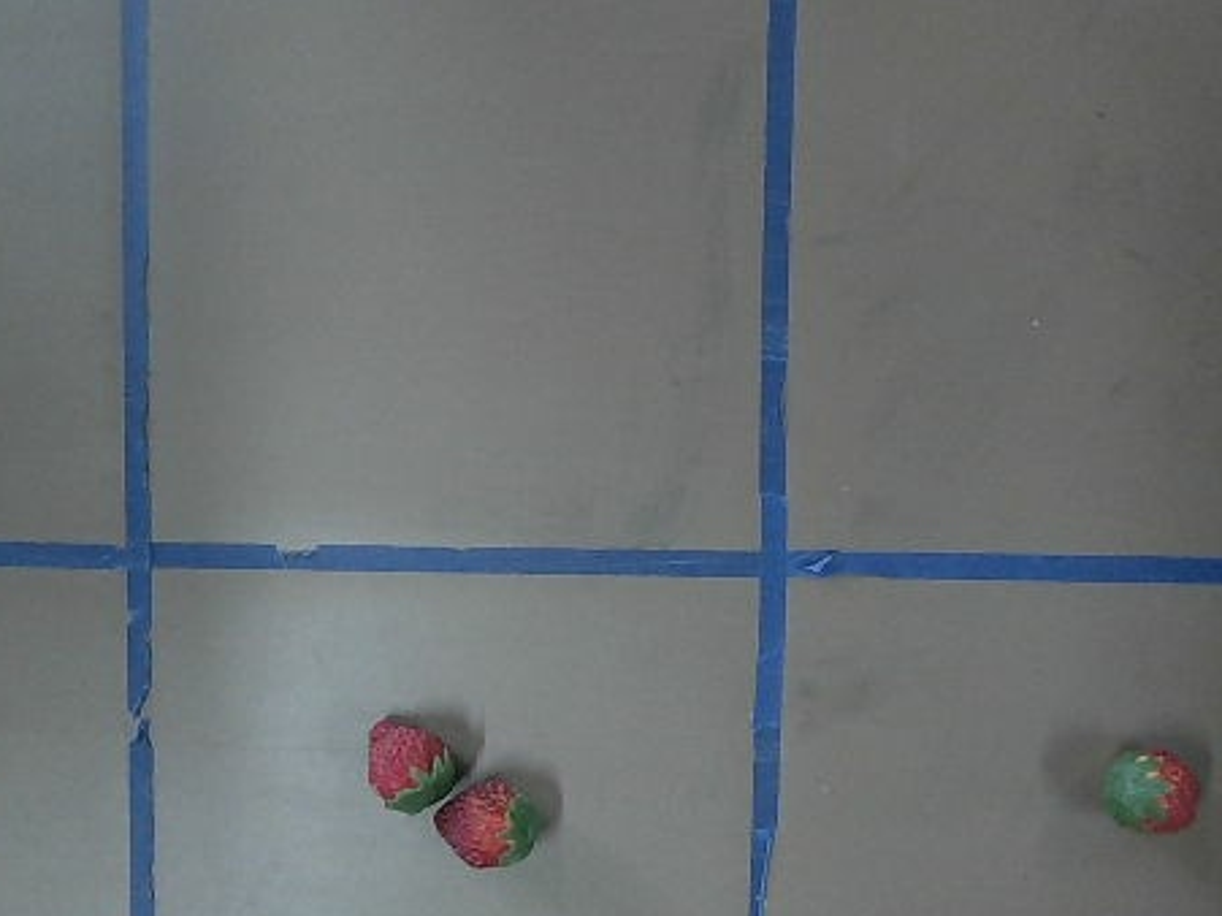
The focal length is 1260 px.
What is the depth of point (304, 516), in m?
0.482
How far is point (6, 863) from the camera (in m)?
0.499
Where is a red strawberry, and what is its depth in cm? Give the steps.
Pixel: (491, 825)
Edge pixels: (461, 794), (522, 855)
Size in the image = sqrt((522 - 461)**2 + (855 - 794)**2) = 86 px
True size ~ 3.2 cm
Depth = focal length * true size / size in the image = 1260 * 3.2 / 86 = 46.9 cm
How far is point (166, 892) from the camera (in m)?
0.496
